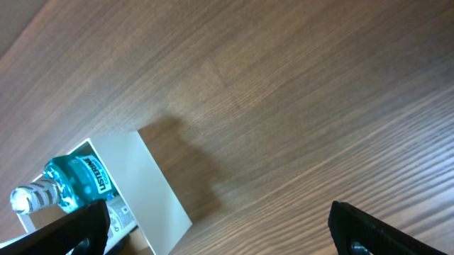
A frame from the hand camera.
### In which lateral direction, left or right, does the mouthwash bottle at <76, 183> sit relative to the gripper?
left

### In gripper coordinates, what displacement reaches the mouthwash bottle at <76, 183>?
left 17.7 cm, down 10.3 cm, forward 14.4 cm

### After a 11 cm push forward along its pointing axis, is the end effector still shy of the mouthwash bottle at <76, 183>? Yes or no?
yes

